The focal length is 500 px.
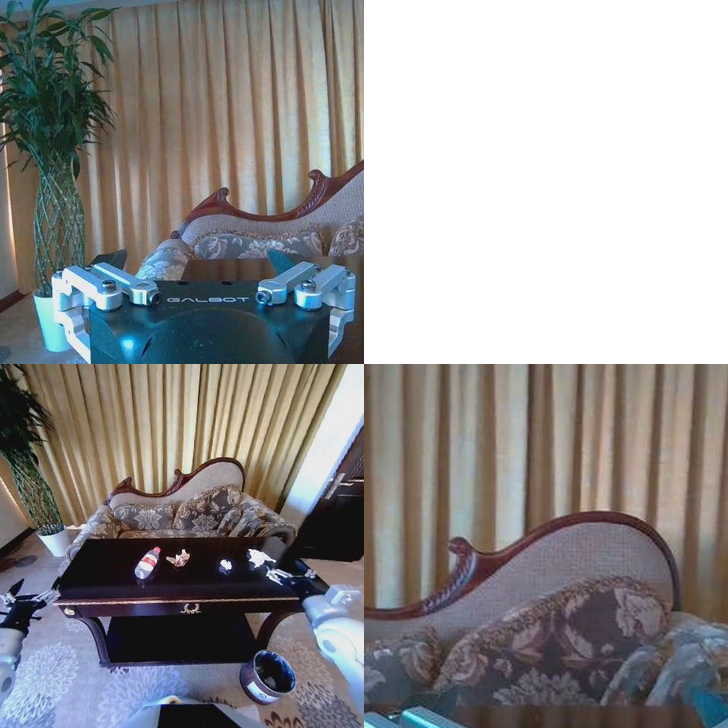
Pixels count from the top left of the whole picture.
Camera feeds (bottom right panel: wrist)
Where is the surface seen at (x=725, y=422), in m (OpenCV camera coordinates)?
(0.855, -0.587, 2.392)

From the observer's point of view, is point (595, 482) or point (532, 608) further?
point (595, 482)

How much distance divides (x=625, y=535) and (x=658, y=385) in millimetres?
950

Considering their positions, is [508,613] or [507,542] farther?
[507,542]

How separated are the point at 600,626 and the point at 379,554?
3.994ft

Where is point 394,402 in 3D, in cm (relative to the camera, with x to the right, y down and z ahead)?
(-66.9, -63.4, 224.6)

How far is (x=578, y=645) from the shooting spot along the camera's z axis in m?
1.510

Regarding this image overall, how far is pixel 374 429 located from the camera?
224.8 cm

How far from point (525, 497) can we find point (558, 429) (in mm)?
361

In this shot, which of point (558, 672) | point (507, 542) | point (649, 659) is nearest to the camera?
point (649, 659)

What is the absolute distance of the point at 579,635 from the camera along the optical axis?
151.6cm

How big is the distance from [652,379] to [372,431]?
130.8 centimetres

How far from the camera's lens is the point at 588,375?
7.686ft

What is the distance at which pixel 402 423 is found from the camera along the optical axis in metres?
2.252

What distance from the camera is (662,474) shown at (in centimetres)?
239.0

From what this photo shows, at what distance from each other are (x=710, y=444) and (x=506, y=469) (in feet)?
3.235

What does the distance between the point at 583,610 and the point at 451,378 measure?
4.309ft

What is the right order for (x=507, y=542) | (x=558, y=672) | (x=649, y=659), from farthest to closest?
(x=507, y=542)
(x=558, y=672)
(x=649, y=659)

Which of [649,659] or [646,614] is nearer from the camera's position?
[649,659]

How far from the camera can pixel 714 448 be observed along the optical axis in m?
2.392

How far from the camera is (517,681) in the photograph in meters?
1.464

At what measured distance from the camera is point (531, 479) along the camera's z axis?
7.553ft

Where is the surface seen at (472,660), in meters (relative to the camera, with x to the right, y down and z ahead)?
(-0.224, 0.348, 1.484)
